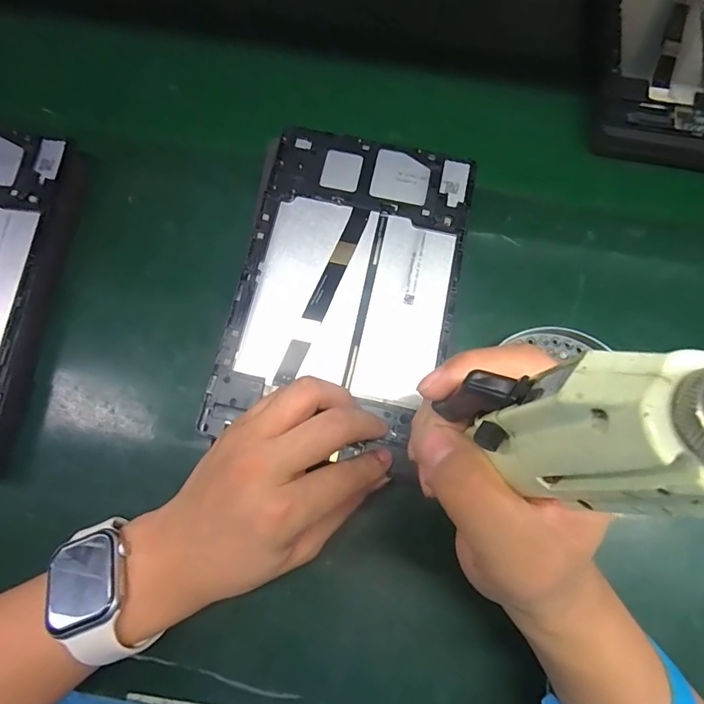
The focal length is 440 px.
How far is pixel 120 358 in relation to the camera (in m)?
0.321

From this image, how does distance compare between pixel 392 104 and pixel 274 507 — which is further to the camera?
pixel 392 104

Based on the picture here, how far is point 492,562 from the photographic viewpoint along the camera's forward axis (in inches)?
5.79

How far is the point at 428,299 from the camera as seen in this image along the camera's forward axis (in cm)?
30.9

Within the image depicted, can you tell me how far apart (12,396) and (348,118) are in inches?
13.41

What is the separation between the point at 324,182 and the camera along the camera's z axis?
32.9 centimetres

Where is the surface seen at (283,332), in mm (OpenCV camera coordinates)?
(-46, -13, 293)

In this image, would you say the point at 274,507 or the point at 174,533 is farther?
the point at 174,533

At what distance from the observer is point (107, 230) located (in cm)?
33.9

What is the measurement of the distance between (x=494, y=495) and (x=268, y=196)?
0.263m

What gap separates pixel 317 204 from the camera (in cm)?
32.2

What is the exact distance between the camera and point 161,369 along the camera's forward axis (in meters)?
0.325

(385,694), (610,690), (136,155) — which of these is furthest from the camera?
(136,155)

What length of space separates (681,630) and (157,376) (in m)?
0.389

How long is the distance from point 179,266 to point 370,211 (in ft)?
0.517

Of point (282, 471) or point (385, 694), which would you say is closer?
point (282, 471)

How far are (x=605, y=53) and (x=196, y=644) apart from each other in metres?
0.545

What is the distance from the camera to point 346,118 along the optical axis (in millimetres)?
391

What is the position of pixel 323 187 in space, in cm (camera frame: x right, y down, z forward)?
(-2.1, -12.3, 32.7)

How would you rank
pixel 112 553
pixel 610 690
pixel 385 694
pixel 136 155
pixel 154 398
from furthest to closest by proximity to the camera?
pixel 136 155
pixel 154 398
pixel 385 694
pixel 112 553
pixel 610 690

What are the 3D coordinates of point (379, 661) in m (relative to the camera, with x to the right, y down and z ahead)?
(0.018, 0.197, 0.279)

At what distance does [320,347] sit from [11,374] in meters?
0.205

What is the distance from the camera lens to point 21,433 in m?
0.297
